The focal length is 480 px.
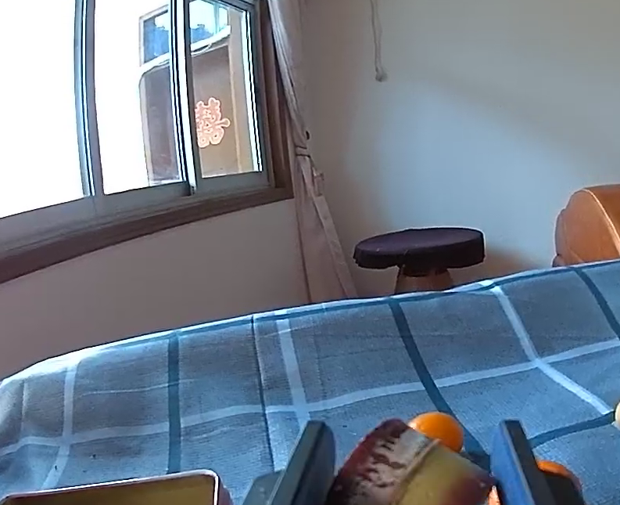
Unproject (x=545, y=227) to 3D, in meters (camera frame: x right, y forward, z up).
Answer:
(1.205, 2.263, 0.153)

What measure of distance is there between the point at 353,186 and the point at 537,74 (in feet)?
3.832

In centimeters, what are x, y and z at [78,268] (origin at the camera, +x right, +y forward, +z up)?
(-66.8, 125.8, -2.5)

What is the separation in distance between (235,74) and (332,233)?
37.89 inches

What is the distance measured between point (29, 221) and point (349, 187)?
1803 mm

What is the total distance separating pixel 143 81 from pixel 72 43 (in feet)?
1.238

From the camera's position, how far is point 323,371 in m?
0.382

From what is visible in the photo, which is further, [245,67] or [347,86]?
[347,86]

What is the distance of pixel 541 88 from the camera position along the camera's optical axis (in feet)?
7.017

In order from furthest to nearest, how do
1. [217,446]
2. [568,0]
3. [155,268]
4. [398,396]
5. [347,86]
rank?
[347,86]
[568,0]
[155,268]
[398,396]
[217,446]

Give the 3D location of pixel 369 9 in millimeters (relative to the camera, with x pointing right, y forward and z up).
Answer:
(265, 2420, 1366)

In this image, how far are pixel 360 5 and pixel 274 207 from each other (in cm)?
124.2

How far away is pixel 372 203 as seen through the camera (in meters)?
2.613

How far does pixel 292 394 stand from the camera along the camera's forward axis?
1.209ft

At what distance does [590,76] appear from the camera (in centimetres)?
201.7

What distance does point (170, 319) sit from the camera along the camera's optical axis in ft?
5.236

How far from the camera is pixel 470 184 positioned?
2386 millimetres

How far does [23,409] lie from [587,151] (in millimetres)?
2484

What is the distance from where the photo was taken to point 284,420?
33.5 centimetres

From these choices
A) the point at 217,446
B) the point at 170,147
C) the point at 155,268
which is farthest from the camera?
the point at 170,147

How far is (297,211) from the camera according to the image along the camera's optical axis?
248.6 centimetres

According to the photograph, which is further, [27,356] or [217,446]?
[27,356]
